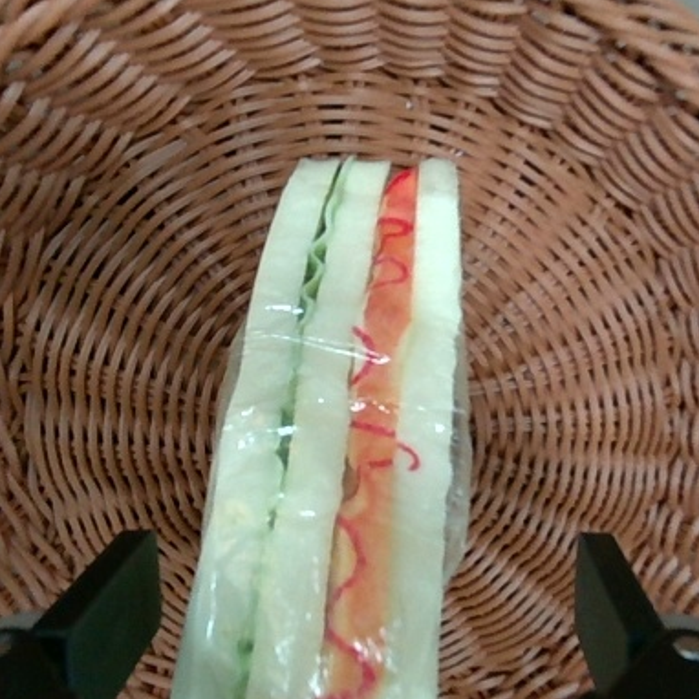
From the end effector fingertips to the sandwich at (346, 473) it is 27 mm.
